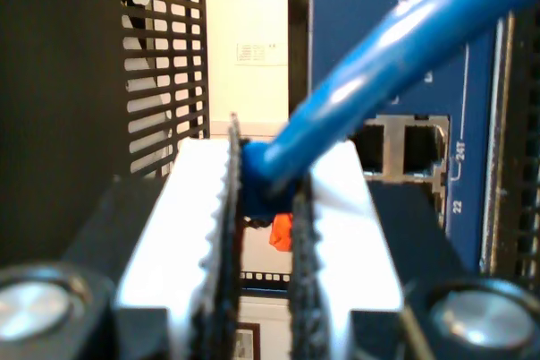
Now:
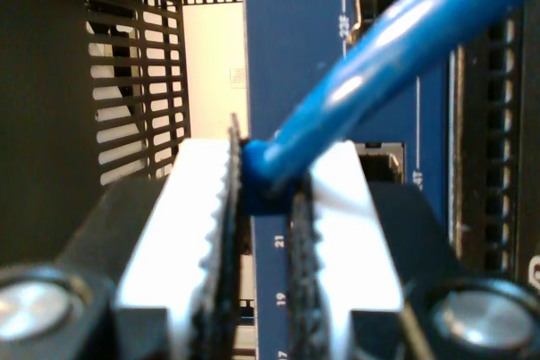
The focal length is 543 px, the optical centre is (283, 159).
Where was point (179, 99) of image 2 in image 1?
[199, 73]
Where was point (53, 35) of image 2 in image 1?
[90, 6]
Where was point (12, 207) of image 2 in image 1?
[51, 169]
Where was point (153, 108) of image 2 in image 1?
[176, 80]
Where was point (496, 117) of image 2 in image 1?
[537, 94]
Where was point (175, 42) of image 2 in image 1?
[197, 16]
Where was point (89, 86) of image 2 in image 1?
[122, 57]
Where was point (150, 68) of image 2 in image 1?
[174, 41]
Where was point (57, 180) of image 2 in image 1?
[91, 146]
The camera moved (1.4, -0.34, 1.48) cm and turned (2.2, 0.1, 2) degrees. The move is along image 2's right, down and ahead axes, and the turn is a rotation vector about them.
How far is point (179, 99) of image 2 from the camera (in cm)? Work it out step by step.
Match in image 1: (199, 73)
Lens distortion: small
With the camera's turn undone = (199, 73) rotated by (-2.2, -0.1, -2) degrees = (196, 97)
Disparity in x = 196 − 179 = 17 px
Pixels from centre = 196 − 283 = -87 px
Depth = (focal length × move right − pixels from centre × move ahead) ÷ disparity = (543 × 1.4 − (-87) × 1.48) ÷ 17 = (760.2 − (-128.76)) ÷ 17 = 888.96 ÷ 17 = 52.3 cm
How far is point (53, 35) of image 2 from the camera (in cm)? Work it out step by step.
Match in image 1: (90, 6)
Lens distortion: small
With the camera's turn undone = (90, 6) rotated by (-2.2, -0.1, -2) degrees = (86, 35)
Disparity in x = 86 − 53 = 33 px
Pixels from centre = 86 − 283 = -197 px
Depth = (focal length × move right − pixels from centre × move ahead) ÷ disparity = (543 × 1.4 − (-197) × 1.48) ÷ 33 = (760.2 − (-291.56)) ÷ 33 = 1051.76 ÷ 33 = 31.9 cm
